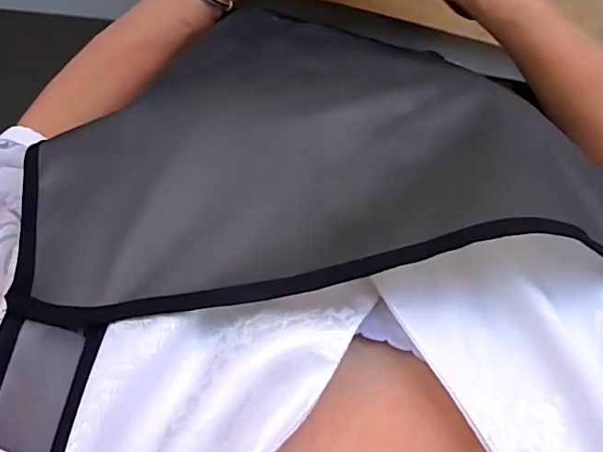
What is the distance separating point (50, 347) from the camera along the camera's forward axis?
17.0 cm

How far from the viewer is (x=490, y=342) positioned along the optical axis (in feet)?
0.592

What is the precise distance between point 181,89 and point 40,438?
0.508 ft

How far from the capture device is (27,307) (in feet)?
0.559

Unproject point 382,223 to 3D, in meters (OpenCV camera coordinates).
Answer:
(0.027, -0.001, 0.186)

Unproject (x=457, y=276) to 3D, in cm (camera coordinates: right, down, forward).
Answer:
(5.4, 1.9, 19.3)

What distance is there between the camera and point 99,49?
0.333 meters

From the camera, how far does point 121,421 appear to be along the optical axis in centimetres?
15.4

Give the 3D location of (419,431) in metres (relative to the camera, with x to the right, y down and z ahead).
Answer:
(0.037, 0.068, 0.171)

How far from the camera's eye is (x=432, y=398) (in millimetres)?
179

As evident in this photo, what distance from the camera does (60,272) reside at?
187mm

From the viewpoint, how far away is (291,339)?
167 millimetres

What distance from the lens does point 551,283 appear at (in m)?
0.192
